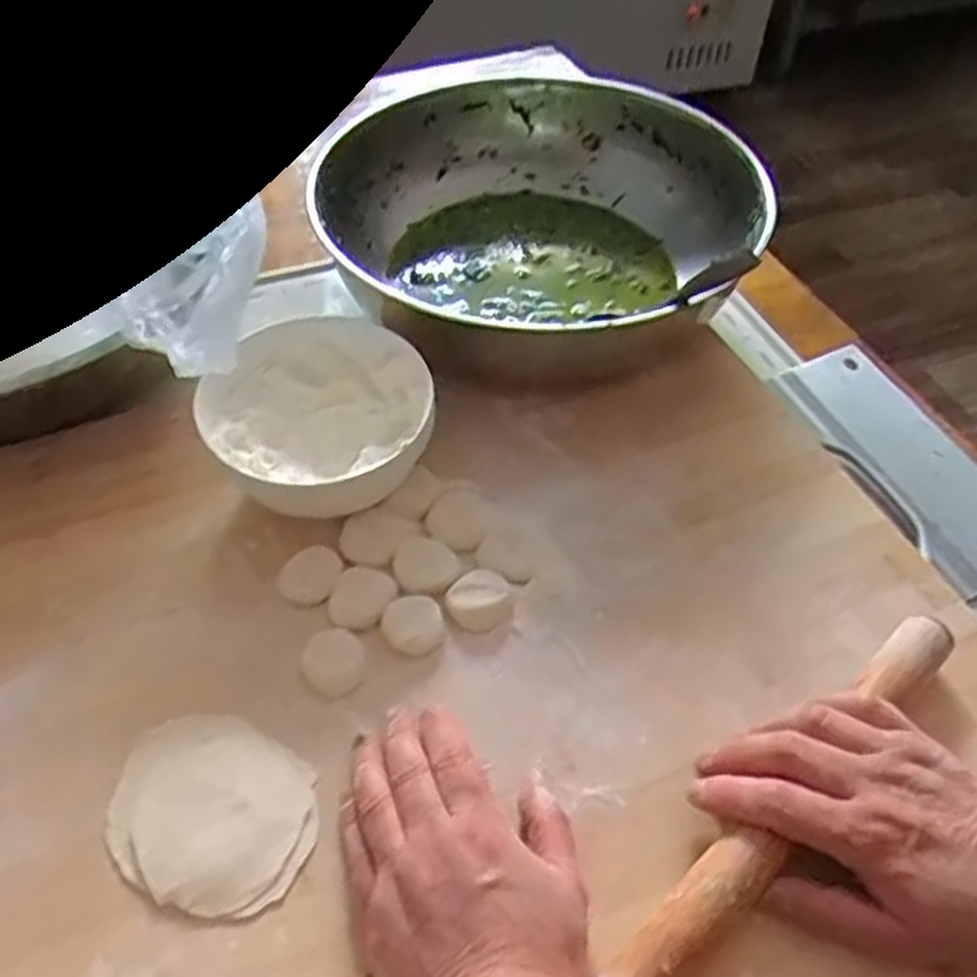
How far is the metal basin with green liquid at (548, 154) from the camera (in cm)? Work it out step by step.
Endpoints: (305, 201), (777, 201)
Actual size ≈ 33.6 cm
Apparent size = 777 - 305 = 472 px
Focal length ≈ 850 px
Depth = focal length · actual size / apparent size = 850 · 33.6 / 472 = 60.5 cm
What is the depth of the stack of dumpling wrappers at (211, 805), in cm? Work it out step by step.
Endpoints: (106, 817), (319, 817)
Actual size ≈ 9.6 cm
Apparent size = 319 - 106 = 213 px
Depth = focal length · actual size / apparent size = 850 · 9.6 / 213 = 38.3 cm
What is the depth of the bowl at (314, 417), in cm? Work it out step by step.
Endpoints: (192, 412), (436, 412)
Actual size ≈ 14.3 cm
Apparent size = 436 - 192 = 244 px
Depth = focal length · actual size / apparent size = 850 · 14.3 / 244 = 49.8 cm
